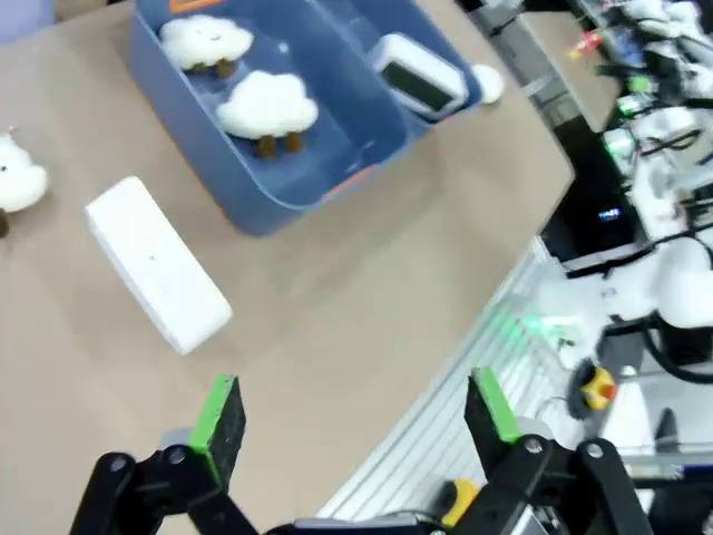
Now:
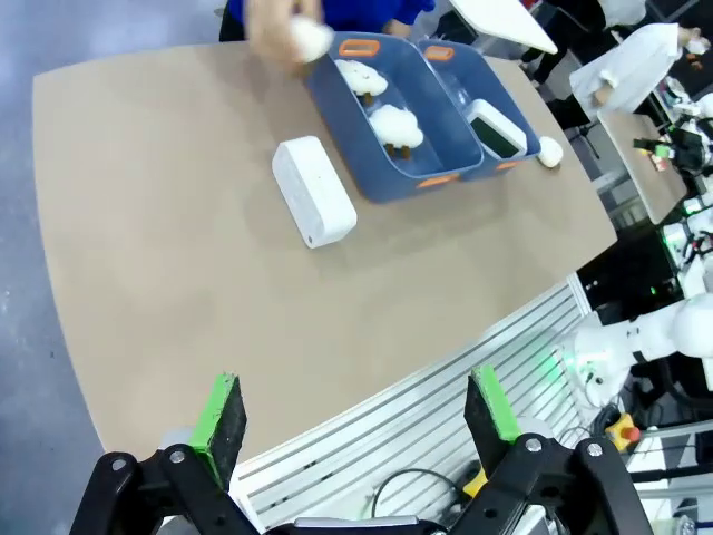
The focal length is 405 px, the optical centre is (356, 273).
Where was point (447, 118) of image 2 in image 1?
[346, 69]
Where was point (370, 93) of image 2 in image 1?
[226, 58]
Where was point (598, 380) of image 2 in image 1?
[570, 343]
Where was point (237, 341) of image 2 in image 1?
hidden
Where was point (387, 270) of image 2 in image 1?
[296, 336]
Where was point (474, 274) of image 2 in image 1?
[417, 292]
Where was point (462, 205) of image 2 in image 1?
[387, 192]
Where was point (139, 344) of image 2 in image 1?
out of view
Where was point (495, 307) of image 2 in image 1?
[451, 326]
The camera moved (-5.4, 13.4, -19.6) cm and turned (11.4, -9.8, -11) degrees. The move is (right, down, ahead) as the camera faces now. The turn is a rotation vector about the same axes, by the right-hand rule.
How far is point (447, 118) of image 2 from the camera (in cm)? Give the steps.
Same point in image 1: (346, 69)
Lens distortion: too large to triangulate
Depth ≈ 64.1 cm
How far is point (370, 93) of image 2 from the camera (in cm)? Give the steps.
Same point in image 1: (226, 58)
Lens distortion: too large to triangulate
Depth ≈ 62.4 cm
